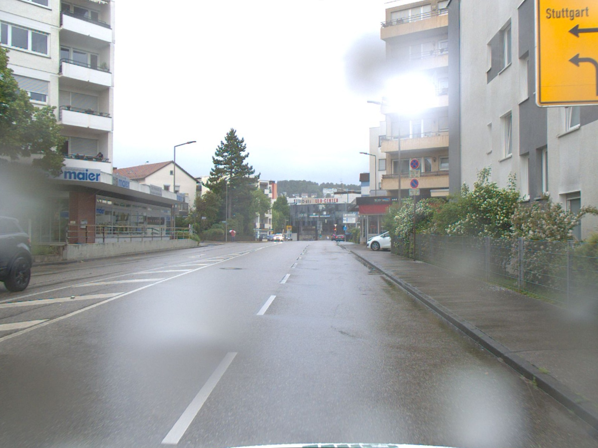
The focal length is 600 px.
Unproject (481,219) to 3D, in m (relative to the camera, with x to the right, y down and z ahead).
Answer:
(5.25, -0.12, 17.22)

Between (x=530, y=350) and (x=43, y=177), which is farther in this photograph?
(x=43, y=177)

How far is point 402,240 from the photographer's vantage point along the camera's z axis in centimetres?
3064

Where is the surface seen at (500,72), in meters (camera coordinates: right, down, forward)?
(2.65, -1.91, 7.86)

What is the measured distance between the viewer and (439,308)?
1105 cm

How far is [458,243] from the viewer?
60.7 feet

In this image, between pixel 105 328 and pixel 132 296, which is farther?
pixel 132 296

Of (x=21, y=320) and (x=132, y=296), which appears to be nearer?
(x=21, y=320)

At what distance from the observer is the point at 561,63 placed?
25.1 ft

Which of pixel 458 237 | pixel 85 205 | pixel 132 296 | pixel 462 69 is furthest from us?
pixel 85 205

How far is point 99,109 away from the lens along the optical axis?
40648mm

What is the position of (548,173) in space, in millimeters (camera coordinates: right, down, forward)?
(6848, -1323, 16354)

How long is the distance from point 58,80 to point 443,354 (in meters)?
35.3

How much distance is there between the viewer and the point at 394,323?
9550 millimetres

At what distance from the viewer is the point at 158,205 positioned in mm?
48379

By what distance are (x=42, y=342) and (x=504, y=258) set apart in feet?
32.8

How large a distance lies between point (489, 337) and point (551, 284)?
200 inches

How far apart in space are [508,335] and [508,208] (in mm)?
9195

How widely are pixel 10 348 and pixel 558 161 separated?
13451mm

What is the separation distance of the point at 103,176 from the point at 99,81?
368 inches

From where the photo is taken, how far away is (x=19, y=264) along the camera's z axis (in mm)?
13075

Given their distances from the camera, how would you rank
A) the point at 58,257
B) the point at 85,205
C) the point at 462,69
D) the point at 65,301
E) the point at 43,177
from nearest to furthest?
the point at 462,69
the point at 65,301
the point at 58,257
the point at 43,177
the point at 85,205

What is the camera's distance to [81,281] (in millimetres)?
15323
